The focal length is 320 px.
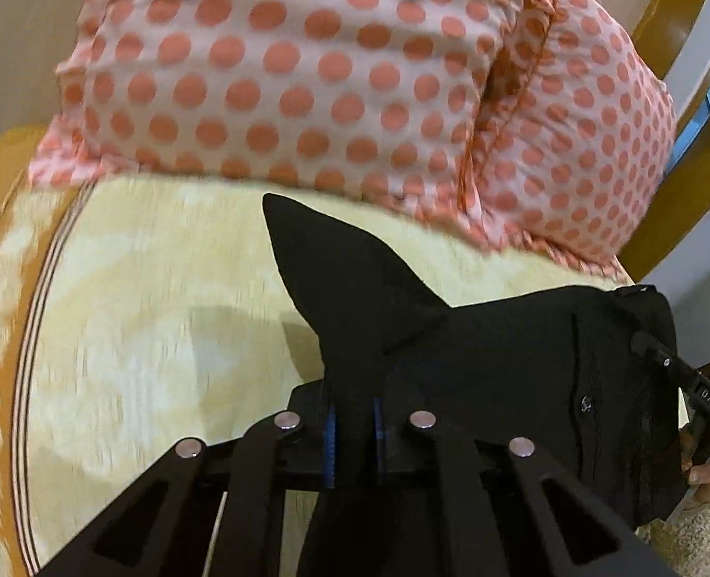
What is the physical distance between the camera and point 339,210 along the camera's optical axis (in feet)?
1.000

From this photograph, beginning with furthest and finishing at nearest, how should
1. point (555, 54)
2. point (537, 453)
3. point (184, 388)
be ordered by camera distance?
point (555, 54)
point (184, 388)
point (537, 453)

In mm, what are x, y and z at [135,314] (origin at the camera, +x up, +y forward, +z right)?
(-18, 176, -145)

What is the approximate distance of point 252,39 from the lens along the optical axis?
189 millimetres

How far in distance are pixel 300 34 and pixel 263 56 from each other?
0.116ft

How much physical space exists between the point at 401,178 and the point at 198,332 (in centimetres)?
24.1

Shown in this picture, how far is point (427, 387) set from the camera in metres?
0.182

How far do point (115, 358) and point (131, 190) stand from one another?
16.4cm

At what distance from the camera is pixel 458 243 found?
0.346 metres

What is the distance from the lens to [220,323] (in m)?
0.197

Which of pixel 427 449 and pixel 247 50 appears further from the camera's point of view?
pixel 247 50

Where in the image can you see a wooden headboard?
[671, 31]

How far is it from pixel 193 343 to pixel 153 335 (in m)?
0.028

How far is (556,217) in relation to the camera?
38.5 centimetres

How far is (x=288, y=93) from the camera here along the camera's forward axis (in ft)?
0.748

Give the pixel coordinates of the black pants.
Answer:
[488,356]

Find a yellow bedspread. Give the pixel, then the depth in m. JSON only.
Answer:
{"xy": [158, 314], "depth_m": 0.183}

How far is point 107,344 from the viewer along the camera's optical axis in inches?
6.15

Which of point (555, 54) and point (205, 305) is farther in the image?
point (555, 54)

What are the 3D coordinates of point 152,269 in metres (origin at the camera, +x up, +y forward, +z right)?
(0.013, 0.199, -0.147)
